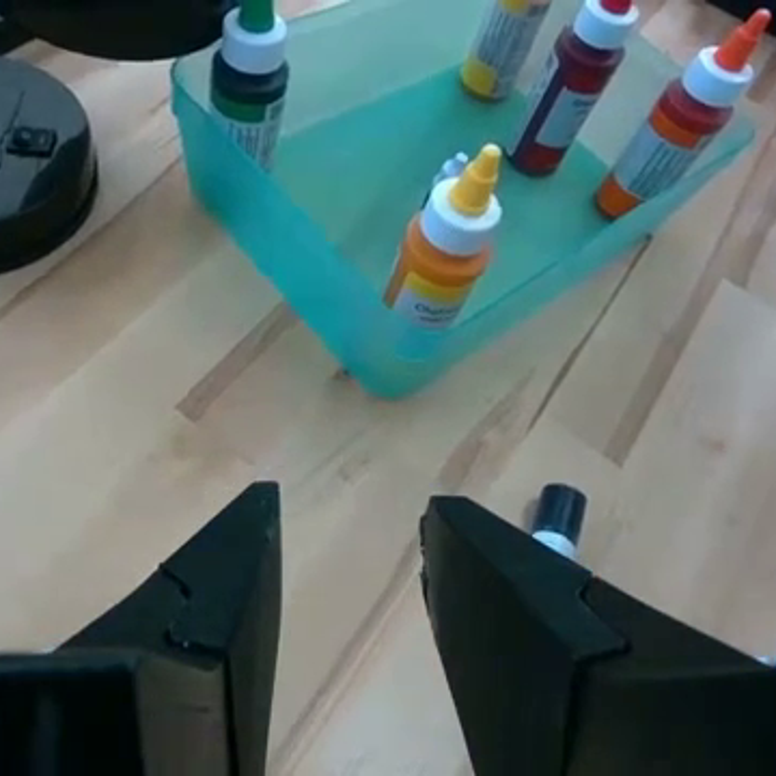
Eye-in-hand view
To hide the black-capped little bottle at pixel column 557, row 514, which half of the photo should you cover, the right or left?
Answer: right
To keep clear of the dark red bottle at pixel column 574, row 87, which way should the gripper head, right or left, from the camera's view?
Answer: left
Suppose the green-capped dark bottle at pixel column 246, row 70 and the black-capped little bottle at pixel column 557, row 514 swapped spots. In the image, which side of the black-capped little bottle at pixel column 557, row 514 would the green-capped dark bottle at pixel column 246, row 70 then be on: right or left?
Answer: right
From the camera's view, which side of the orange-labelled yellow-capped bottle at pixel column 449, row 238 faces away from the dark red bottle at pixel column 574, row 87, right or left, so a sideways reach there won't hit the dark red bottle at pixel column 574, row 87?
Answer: left
